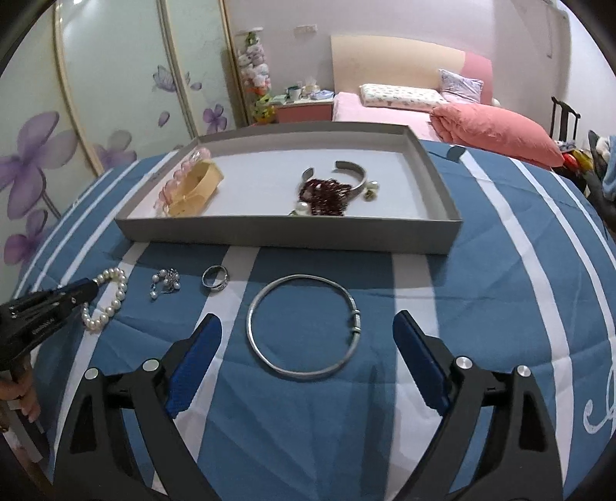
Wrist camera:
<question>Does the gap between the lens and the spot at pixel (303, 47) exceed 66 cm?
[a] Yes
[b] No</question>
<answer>a</answer>
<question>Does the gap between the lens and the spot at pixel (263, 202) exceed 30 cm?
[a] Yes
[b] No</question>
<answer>b</answer>
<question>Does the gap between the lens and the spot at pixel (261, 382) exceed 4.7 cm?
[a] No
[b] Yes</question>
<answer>b</answer>
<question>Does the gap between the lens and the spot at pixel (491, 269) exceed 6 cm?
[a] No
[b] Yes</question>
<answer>b</answer>
